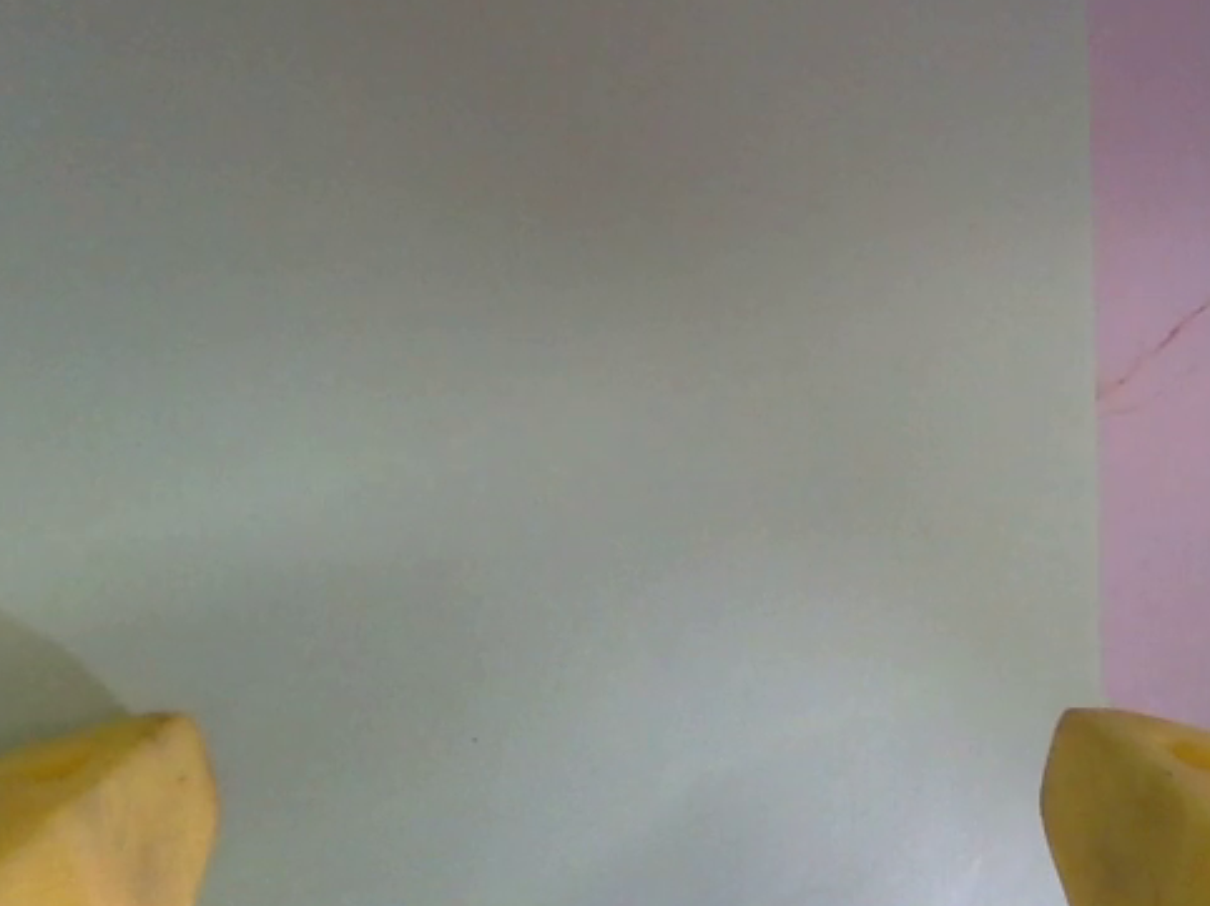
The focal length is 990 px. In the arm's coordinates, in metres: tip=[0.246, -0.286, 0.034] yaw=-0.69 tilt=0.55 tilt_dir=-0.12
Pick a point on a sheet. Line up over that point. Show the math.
Sheet: pixel (458, 299)
Going straight down, the gripper lands at: (548, 686)
Error right in the picture ≈ -0.009 m
Error up in the picture ≈ 0.043 m
Picture right, in the arm's axes = (cos(yaw), sin(yaw)) = (cos(-0.69), sin(-0.69)) = (0.771, -0.637)
Picture up, in the arm's axes = (-sin(yaw), cos(yaw)) = (0.637, 0.771)
Move = error right × picture right + error up × picture up = -0.009 × (0.771, -0.637) + 0.043 × (0.637, 0.771) = (0.020, 0.039) m
New position = tip + move = (0.246, -0.286) + (0.020, 0.039) = (0.266, -0.247) m
Length of the move = √(0.020² + 0.039²) = 0.044 m
Lined up to begin with (within 0.02 m)? 0.044 ≥ 0.02, so no
